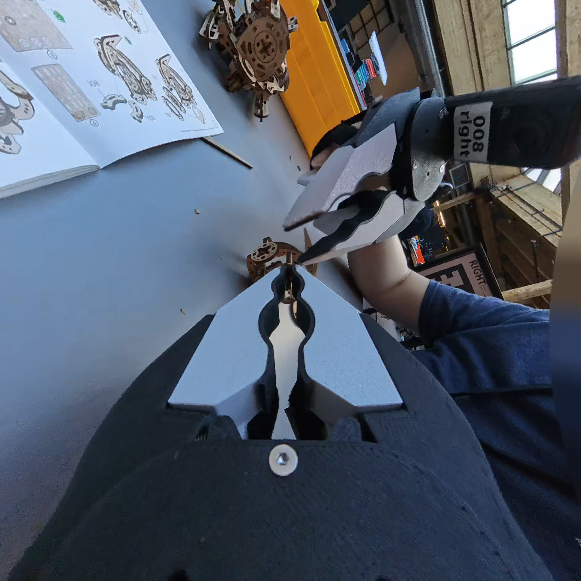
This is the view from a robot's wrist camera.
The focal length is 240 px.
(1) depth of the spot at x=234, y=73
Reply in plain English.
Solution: In camera coordinates, the spot at x=234, y=73 has a depth of 0.261 m.
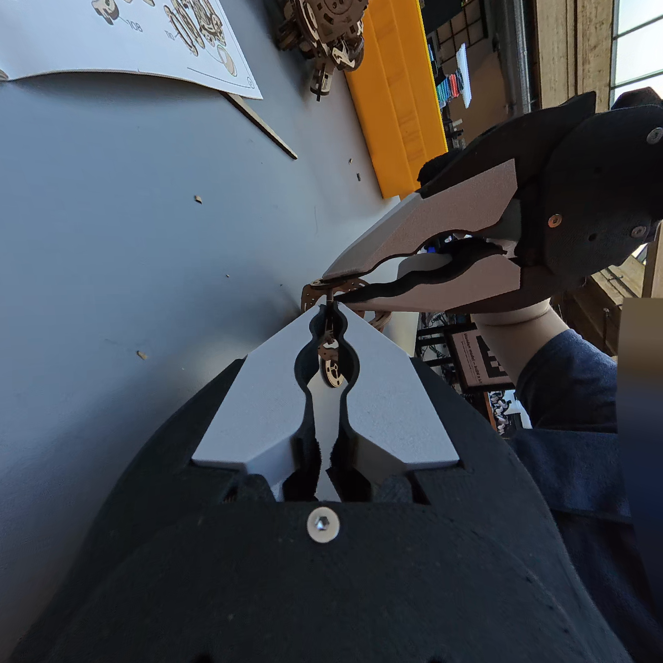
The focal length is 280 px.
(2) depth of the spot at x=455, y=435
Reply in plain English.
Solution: In camera coordinates, the spot at x=455, y=435 has a depth of 0.070 m.
